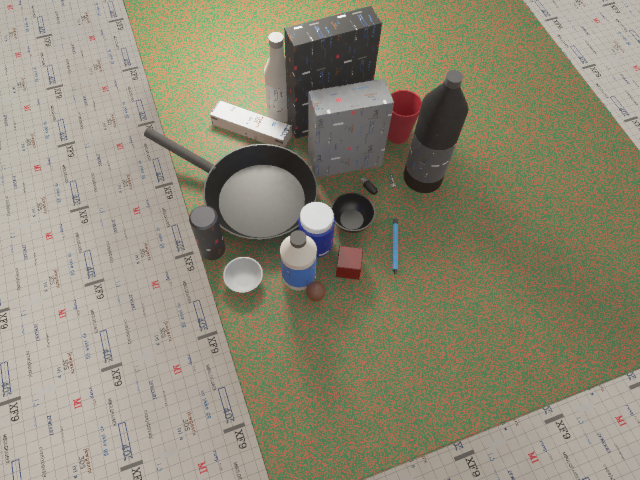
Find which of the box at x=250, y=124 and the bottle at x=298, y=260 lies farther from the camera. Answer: The box
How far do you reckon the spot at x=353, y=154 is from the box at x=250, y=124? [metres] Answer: About 0.25 m
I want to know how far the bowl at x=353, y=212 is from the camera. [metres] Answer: About 1.24 m
